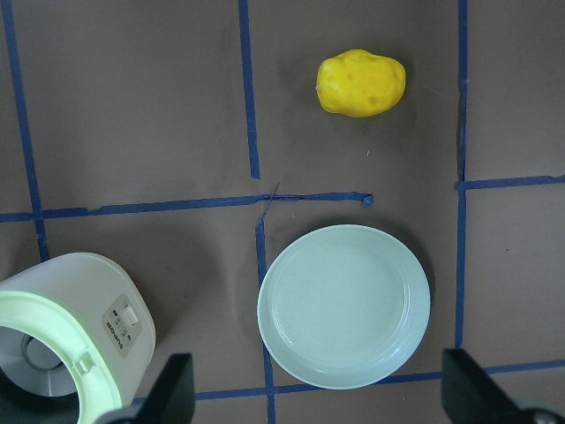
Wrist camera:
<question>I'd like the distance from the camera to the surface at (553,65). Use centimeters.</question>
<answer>About 45.2 centimeters.</answer>
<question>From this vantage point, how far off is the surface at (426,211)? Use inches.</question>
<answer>The surface at (426,211) sits about 18.7 inches away.</answer>
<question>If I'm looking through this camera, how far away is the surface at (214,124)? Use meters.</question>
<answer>It's about 0.445 meters away.</answer>
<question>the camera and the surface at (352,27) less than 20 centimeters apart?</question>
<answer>no</answer>
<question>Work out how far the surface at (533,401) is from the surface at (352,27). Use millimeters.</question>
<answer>About 516 millimeters, straight-line.</answer>
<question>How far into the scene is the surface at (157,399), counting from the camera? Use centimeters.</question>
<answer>It's 11.4 centimeters away.</answer>
